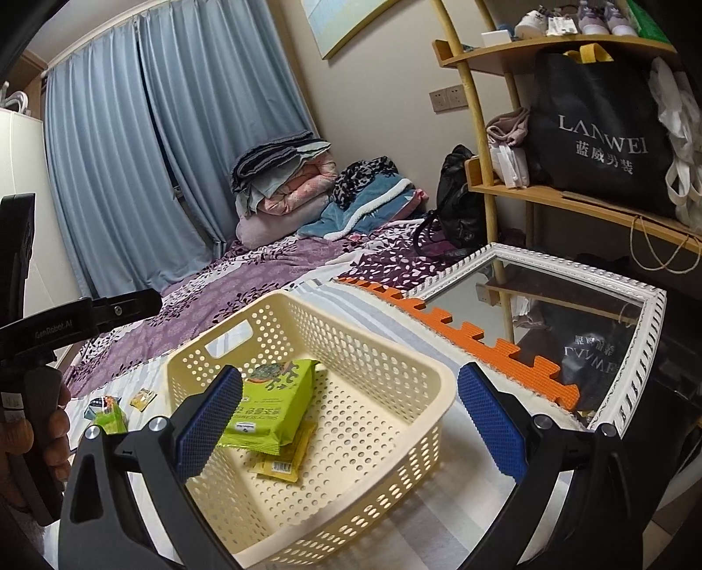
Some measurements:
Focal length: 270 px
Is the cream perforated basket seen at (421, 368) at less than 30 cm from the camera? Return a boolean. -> True
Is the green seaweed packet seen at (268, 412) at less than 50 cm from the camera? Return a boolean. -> True
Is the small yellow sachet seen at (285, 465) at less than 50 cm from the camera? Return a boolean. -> True
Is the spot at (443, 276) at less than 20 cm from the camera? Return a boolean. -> False
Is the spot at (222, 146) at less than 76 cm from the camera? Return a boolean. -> False
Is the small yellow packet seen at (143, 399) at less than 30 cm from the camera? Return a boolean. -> False
